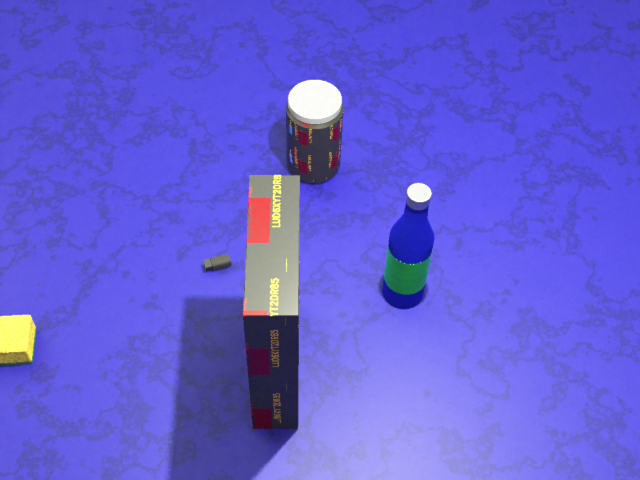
- direct distance the box at column 272, row 300–the jar at column 314, row 131: 43 cm
- the plug at column 217, row 262 depth: 140 cm
- distance from camera to the bottle at column 409, row 251: 127 cm
- camera depth of the jar at column 314, row 131: 141 cm
- est. distance the bottle at column 409, row 251 to the surface at column 308, row 175: 29 cm
